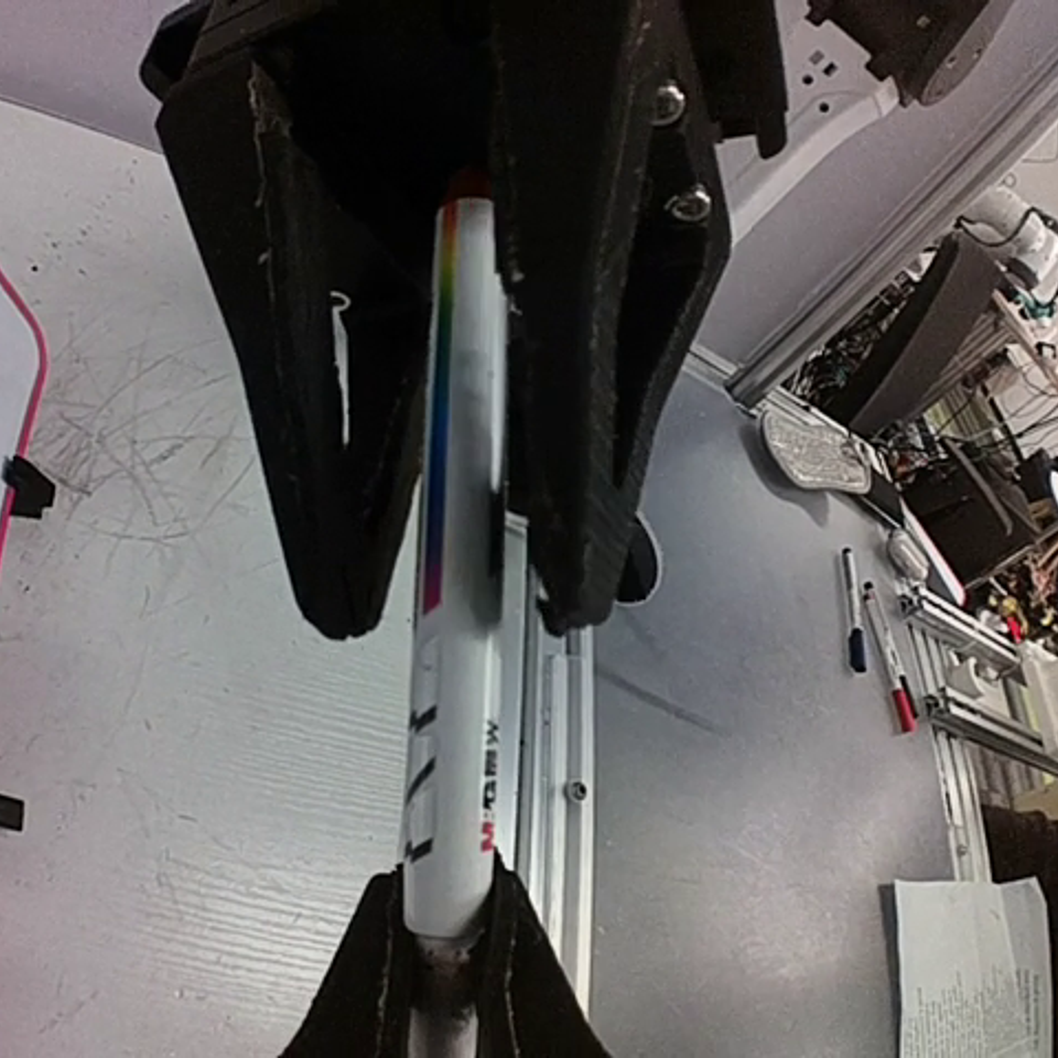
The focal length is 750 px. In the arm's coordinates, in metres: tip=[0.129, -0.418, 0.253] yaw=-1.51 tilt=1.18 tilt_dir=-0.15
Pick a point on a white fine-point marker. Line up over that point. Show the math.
White fine-point marker: pixel (459, 552)
Going straight down, the gripper lands at: (186, 968)
Offset right in the picture ≈ -0.016 m (as if seen from straight overhead; perspective puts the point's pixel right of the landing spot)
Offset up in the picture ≈ 0.032 m
Picture right, in the arm's axes = (cos(yaw), sin(yaw)) = (cos(-1.51), sin(-1.51)) = (0.061, -0.998)
Picture up, in the arm's axes = (-sin(yaw), cos(yaw)) = (0.998, 0.061)
Move = offset right * picture right + offset up * picture up = -0.016 * (0.061, -0.998) + 0.032 * (0.998, 0.061) = (0.031, 0.018) m
Goal = tip + move = (0.129, -0.418) + (0.031, 0.018) = (0.160, -0.400) m
Distance to move = sqrt(0.031^2 + 0.018^2) = 0.036 m
Lined up to begin with (within 0.02 m)? 0.036 >= 0.02, so no
